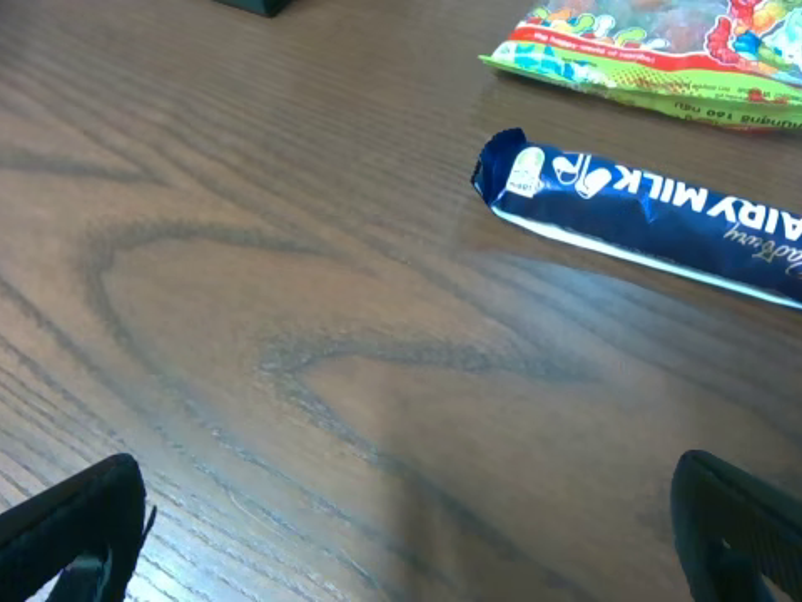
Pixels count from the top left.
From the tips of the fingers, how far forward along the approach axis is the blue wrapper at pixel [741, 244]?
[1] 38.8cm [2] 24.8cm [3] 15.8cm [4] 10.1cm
4
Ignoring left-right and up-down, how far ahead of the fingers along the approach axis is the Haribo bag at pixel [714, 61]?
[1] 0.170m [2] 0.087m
1
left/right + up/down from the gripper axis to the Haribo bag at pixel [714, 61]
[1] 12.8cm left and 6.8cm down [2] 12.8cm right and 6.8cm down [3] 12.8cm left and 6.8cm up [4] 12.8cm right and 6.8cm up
4
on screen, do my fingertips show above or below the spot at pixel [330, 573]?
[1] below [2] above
2
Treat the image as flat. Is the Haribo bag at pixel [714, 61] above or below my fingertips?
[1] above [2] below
1
